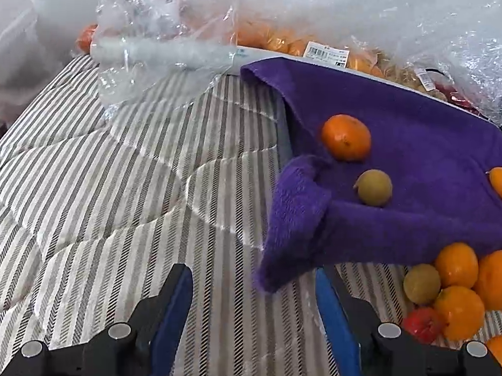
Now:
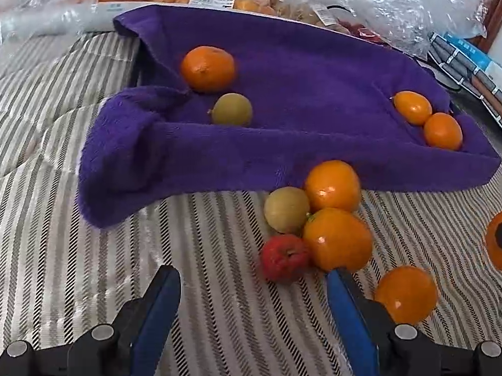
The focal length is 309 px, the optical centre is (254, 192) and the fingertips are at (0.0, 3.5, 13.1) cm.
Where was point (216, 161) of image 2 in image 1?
[373, 239]
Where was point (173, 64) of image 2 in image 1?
[313, 129]
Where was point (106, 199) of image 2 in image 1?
[282, 269]
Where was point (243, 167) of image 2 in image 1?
[390, 245]
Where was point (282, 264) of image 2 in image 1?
[424, 333]
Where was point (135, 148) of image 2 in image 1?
[317, 227]
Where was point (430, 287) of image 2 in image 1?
out of view
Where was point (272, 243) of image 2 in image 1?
[414, 315]
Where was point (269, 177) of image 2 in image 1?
[409, 255]
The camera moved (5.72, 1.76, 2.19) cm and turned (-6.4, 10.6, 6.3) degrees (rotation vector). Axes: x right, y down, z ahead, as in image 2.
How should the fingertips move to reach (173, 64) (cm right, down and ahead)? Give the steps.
In image 1: (313, 129)
Lens distortion: too large to triangulate
Depth by eye ≈ 21.0 cm
Right of the camera ≈ -6.0 cm
Down from the camera ≈ -9.5 cm
From the fingertips = (right, down, depth) - fingertips = (-6.0, -9.5, 21.0) - (0.0, 3.5, 13.1) = (-6.0, -13.0, 7.9) cm
Would the fingertips close on that exact spot? no
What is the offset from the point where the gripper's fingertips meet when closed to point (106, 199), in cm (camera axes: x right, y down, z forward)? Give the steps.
In image 1: (282, 269)
Lens distortion: too large to triangulate
Depth by eye ≈ 13.2 cm
Right of the camera ≈ -6.9 cm
Down from the camera ≈ 0.3 cm
From the fingertips = (right, down, depth) - fingertips = (-6.9, 0.3, 13.2) - (0.0, 3.5, 13.1) = (-6.9, -3.2, 0.1) cm
Would the fingertips close on that exact spot? no
